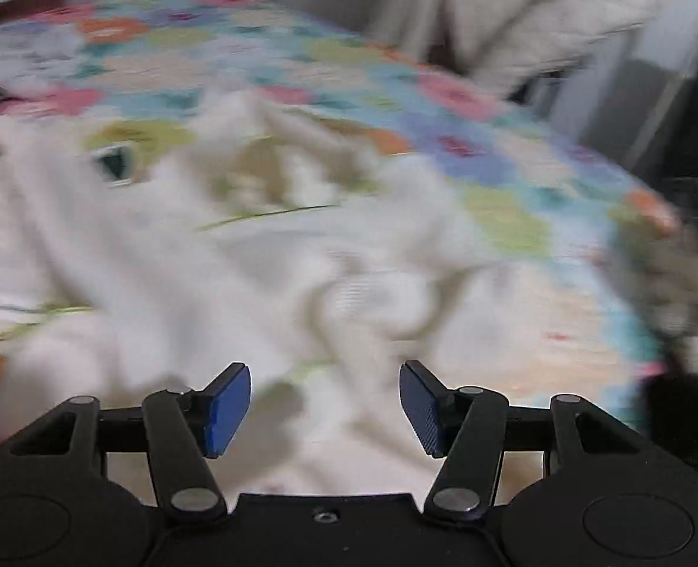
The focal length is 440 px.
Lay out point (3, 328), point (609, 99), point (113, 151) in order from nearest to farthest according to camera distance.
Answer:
point (3, 328) < point (113, 151) < point (609, 99)

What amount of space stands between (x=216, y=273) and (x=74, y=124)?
28.7 cm

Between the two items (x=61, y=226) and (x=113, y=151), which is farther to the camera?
(x=113, y=151)

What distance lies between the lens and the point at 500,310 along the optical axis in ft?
0.91

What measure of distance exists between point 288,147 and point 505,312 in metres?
0.26

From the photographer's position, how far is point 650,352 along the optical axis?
0.38m

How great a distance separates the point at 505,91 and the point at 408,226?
2.479 feet

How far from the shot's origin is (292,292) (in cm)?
29.0

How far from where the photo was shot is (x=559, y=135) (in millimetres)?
745

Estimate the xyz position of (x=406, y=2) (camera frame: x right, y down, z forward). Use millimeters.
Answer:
(155, -701, 949)

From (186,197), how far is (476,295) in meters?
0.23

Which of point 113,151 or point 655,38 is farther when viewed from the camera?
point 655,38

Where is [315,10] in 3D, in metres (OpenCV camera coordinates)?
(-0.111, -1.011, 1.426)

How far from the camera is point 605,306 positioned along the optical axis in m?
0.41

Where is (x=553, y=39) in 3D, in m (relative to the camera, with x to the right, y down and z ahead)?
(0.445, -0.514, 0.773)

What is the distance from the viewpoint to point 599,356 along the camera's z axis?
35.3 cm

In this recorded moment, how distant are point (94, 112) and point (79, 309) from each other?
306 millimetres

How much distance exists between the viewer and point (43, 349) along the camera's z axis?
0.679 feet

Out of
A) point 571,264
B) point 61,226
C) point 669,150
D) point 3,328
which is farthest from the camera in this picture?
point 669,150

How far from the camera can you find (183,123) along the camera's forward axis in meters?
0.41

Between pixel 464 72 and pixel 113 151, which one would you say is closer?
pixel 113 151

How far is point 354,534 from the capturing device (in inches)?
2.09

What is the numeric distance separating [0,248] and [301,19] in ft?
2.64
